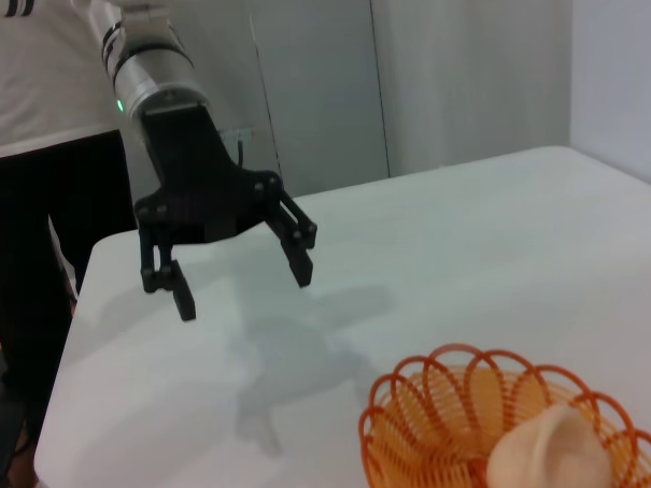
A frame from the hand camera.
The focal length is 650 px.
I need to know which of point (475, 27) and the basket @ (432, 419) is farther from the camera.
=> point (475, 27)
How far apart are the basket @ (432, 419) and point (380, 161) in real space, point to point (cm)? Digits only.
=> 185.7
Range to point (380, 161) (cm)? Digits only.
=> 217.8
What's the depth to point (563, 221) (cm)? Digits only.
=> 65.7
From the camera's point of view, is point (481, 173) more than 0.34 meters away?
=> yes
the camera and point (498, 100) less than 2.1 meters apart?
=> yes
